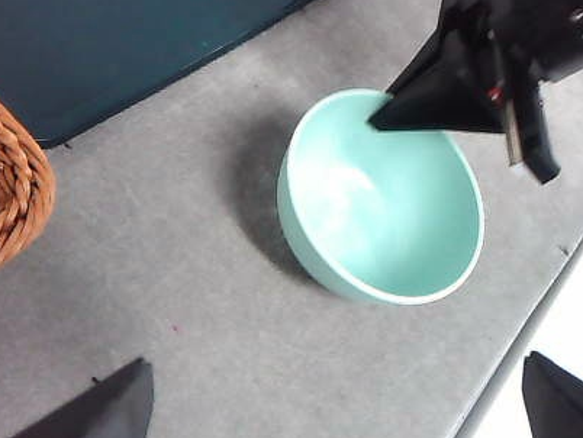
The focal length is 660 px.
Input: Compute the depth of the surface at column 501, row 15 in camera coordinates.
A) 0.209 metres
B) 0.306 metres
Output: B
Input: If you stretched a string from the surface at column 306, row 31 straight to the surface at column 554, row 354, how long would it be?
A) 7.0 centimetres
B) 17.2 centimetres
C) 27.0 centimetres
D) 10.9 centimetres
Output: C
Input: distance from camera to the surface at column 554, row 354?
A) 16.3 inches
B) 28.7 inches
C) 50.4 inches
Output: A
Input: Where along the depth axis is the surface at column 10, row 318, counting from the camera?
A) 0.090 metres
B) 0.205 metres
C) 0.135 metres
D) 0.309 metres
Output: D
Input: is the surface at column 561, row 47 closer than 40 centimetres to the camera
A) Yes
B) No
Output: A
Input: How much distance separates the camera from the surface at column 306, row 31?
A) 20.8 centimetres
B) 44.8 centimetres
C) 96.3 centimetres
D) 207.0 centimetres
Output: B
